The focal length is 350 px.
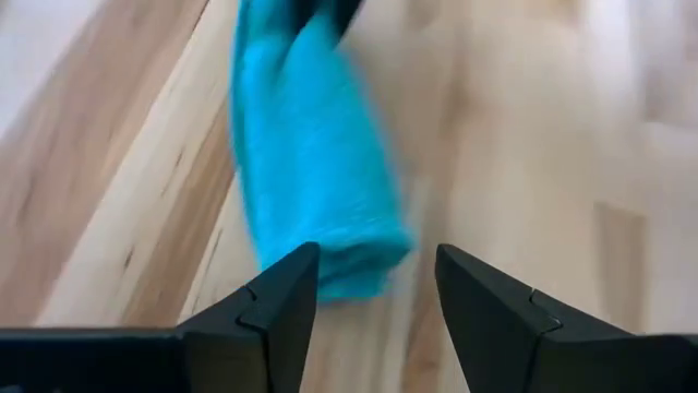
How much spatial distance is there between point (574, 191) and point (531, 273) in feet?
0.19

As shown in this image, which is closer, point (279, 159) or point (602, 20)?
point (279, 159)

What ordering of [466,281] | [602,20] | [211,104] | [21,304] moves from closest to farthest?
1. [466,281]
2. [21,304]
3. [211,104]
4. [602,20]

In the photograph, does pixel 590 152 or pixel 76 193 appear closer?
pixel 76 193

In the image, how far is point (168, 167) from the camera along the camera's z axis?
148 mm

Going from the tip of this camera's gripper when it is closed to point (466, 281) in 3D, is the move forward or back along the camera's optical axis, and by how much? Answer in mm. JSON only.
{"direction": "back", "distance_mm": 25}

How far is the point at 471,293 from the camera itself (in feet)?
0.27

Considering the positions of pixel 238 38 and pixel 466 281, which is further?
pixel 238 38

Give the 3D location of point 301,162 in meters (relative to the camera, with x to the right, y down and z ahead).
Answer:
(-0.019, -0.014, 0.133)

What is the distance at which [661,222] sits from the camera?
0.650 ft

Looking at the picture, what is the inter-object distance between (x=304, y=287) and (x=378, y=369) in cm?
7.7

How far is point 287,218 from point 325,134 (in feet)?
0.12

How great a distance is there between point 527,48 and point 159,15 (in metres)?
0.21

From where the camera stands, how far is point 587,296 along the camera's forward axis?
171 millimetres

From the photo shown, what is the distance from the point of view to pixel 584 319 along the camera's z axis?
0.06 m

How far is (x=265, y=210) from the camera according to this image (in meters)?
0.13

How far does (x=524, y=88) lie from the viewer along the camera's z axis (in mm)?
208

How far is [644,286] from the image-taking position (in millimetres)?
181

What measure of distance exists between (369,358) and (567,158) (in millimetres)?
155

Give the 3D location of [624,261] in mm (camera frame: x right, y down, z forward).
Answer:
(143, 32, 183)

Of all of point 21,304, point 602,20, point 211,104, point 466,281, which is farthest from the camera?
point 602,20

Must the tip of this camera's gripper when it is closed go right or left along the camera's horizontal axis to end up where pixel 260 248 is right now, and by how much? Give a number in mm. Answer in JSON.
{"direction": "left", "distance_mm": 44}

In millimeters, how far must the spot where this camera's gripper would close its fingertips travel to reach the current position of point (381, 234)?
14

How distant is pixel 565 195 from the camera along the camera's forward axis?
0.618ft

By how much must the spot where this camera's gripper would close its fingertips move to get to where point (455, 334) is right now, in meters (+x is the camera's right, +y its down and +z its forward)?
(0.017, 0.016, -0.017)

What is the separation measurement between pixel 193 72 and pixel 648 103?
277mm

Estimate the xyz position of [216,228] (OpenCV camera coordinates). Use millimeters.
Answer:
(-55, 12, 144)
